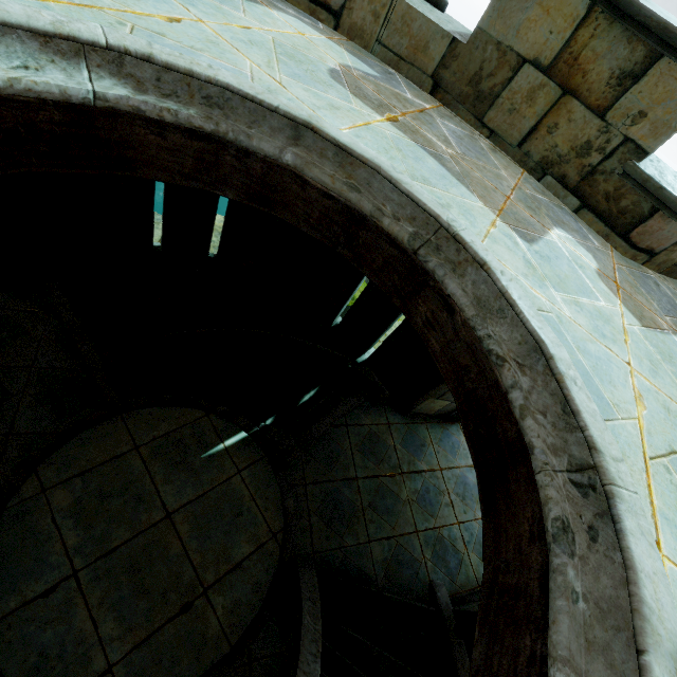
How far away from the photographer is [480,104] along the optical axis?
12.6ft

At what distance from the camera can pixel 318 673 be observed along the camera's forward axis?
3070mm

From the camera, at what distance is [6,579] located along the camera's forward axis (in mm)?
3525

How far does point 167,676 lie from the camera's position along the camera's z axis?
11.9 feet

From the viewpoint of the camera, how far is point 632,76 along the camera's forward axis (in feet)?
10.3

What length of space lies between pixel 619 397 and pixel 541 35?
363cm

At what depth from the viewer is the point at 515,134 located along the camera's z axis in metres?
3.85

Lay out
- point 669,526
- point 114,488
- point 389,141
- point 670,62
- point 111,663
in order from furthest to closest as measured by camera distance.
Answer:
point 114,488 → point 111,663 → point 670,62 → point 389,141 → point 669,526

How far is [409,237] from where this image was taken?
2156 mm

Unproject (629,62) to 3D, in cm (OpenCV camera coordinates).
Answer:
(267, -253, 310)

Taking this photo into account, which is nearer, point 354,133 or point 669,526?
point 669,526

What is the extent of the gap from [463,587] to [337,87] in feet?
23.0

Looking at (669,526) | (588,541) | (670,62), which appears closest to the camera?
(588,541)

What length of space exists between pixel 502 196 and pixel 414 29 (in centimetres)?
226

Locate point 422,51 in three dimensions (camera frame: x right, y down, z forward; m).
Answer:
(0.94, -3.19, 3.76)

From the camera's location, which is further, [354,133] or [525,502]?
[354,133]

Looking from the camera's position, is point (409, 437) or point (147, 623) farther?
point (409, 437)

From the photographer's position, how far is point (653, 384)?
218 centimetres

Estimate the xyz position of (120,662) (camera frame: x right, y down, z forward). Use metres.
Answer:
(-2.28, 3.39, 3.54)

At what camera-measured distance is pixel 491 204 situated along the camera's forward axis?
9.11 ft

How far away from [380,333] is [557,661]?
5.45m

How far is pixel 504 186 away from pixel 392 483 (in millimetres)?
4921

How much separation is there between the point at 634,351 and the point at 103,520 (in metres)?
5.61
